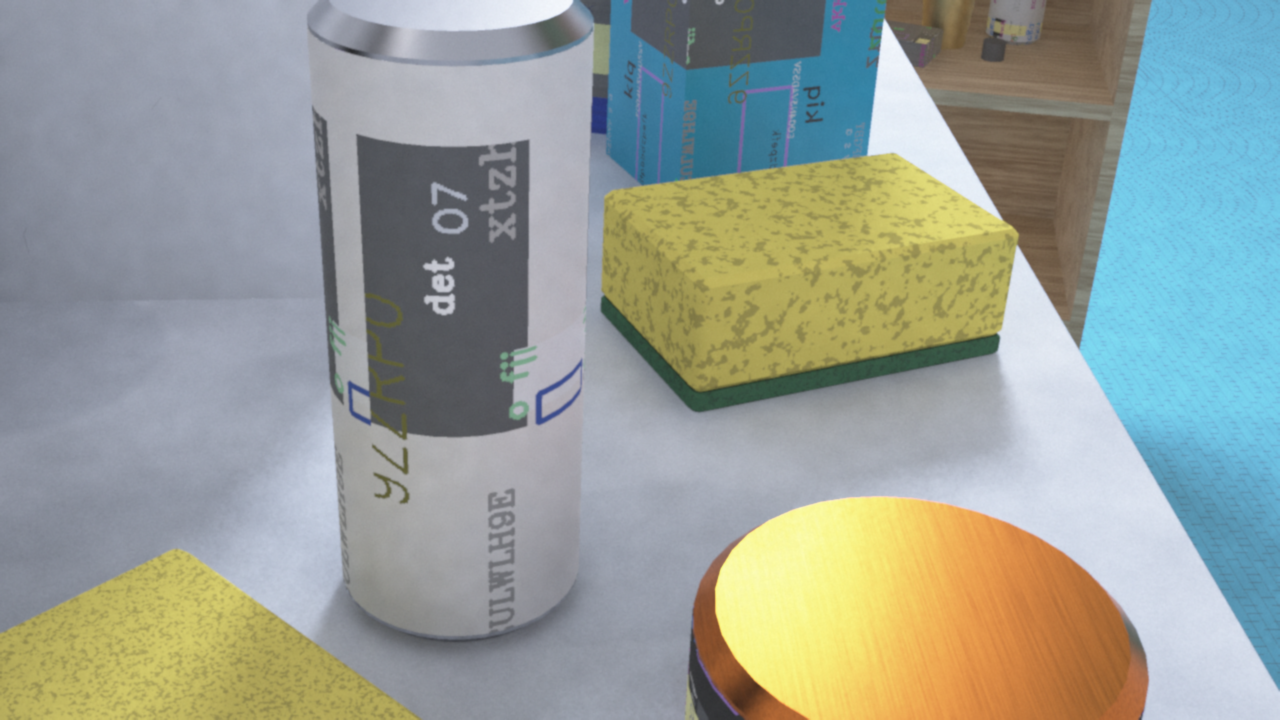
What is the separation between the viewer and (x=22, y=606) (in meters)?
0.330

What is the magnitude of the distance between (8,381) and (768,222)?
214mm

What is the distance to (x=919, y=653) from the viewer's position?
274mm

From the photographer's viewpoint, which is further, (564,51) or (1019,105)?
(1019,105)

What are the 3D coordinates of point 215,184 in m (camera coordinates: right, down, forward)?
(-0.124, -0.051, 0.443)

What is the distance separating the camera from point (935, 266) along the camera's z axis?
424 millimetres

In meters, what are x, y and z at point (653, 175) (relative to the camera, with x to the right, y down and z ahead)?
(0.005, -0.066, 0.542)

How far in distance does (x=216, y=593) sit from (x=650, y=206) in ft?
0.623

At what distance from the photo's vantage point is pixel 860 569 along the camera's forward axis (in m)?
0.296

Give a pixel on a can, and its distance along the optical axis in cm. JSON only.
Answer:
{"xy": [455, 301], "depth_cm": 28.1}

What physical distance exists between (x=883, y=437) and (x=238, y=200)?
7.87 inches

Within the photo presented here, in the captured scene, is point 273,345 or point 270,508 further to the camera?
point 273,345

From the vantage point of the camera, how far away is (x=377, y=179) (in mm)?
272

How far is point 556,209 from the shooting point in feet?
0.929

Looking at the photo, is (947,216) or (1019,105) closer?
(947,216)

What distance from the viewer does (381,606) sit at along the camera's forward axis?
1.053 feet

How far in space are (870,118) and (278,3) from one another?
222 millimetres

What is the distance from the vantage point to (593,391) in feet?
1.383
